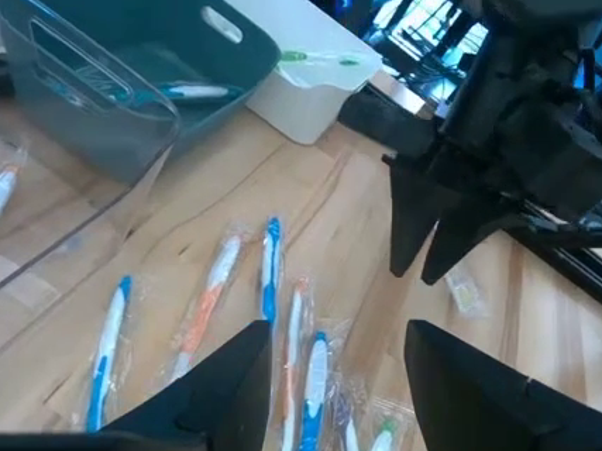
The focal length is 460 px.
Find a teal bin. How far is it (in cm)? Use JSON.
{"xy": [124, 79], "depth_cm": 26.8}
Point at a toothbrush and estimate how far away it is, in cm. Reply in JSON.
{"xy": [102, 371], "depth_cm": 25.5}
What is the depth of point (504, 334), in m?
0.459
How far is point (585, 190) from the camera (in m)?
0.238
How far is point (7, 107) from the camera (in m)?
0.339
